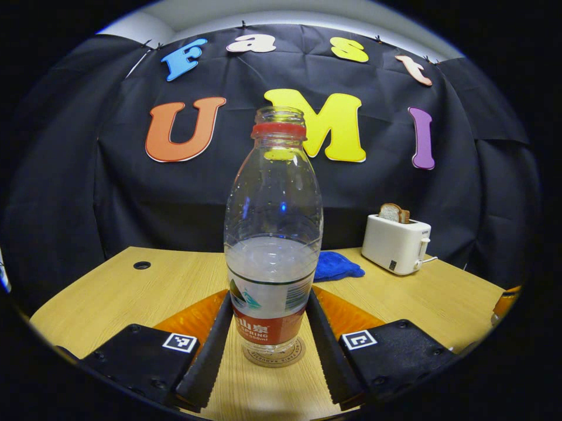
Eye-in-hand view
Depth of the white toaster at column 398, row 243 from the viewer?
39.2 centimetres.
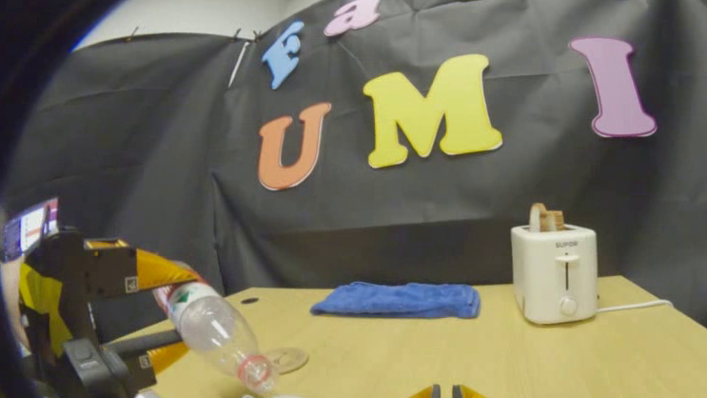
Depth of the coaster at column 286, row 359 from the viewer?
39.9 centimetres.
